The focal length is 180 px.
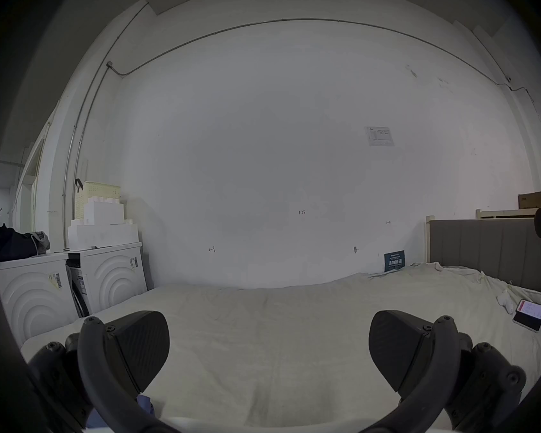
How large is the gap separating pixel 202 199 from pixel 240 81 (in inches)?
41.99

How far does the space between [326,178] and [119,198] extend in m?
1.673

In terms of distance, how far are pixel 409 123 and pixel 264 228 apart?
1483mm

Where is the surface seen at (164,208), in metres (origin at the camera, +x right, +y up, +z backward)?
(-0.849, 0.067, -1.302)

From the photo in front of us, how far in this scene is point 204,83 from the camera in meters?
1.310

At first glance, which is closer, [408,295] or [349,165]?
[408,295]

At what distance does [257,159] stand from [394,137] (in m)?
1.082

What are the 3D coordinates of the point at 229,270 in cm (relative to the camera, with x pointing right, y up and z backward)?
(-28.9, -37.9, -121.5)

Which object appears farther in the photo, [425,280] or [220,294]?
[220,294]

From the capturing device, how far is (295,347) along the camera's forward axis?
46.6 cm

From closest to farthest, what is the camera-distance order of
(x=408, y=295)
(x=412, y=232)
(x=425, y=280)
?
(x=408, y=295) < (x=425, y=280) < (x=412, y=232)

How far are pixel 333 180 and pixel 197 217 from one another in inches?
39.12

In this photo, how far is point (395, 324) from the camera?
62mm

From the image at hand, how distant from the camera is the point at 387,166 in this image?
111.8 cm

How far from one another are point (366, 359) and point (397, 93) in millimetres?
1878

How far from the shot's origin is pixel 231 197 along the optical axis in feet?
4.061

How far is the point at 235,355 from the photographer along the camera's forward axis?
1.458 feet

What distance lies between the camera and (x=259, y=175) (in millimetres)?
1220

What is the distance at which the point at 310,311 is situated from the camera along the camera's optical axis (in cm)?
71.1

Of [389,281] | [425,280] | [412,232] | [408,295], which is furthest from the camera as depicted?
[412,232]

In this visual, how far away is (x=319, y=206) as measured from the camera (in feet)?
3.830

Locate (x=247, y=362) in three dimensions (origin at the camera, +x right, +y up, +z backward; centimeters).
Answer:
(-6.5, -42.0, -41.1)
